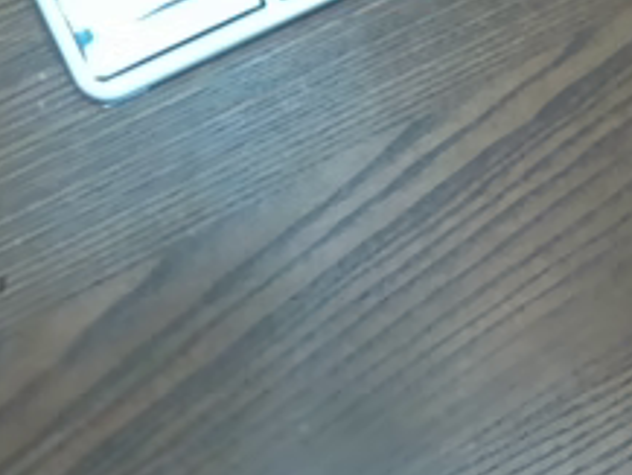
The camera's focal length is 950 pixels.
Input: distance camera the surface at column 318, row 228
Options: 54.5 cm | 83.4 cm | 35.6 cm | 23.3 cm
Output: 35.6 cm
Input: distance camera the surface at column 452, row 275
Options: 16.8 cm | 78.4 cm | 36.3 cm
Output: 36.3 cm
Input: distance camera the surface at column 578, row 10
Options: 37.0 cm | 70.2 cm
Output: 37.0 cm
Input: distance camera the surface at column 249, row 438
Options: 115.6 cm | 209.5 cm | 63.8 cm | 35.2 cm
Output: 35.2 cm
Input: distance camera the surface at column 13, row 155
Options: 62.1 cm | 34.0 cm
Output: 34.0 cm
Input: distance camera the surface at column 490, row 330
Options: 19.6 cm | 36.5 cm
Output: 36.5 cm
